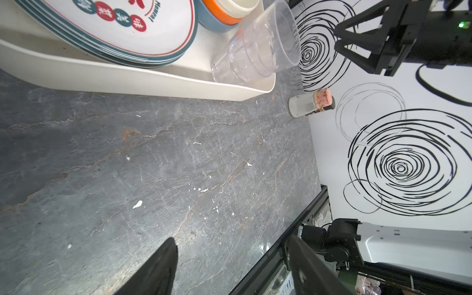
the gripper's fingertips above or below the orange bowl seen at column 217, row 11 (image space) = below
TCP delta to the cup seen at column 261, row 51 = 4.2 cm right, 10.0 cm up, 20.7 cm forward
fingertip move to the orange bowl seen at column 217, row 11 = 2.3 cm left, 15.5 cm up, 26.6 cm forward
